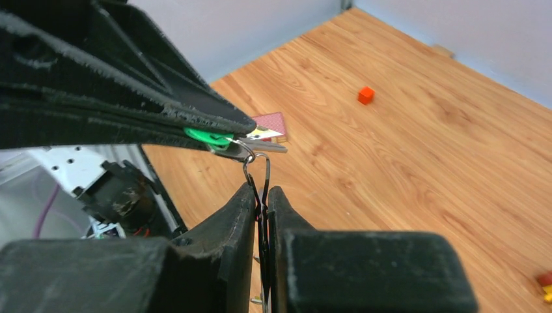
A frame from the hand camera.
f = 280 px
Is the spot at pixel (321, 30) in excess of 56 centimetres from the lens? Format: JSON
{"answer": true}

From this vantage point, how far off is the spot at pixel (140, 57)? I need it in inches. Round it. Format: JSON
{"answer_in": 4}

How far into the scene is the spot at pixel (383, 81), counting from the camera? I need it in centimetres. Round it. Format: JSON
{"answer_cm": 64}

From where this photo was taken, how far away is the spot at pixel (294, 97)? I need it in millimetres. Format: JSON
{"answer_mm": 641}

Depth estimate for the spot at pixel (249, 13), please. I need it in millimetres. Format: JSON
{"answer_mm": 705}

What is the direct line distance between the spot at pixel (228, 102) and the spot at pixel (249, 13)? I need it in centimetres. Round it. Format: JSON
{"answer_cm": 67}

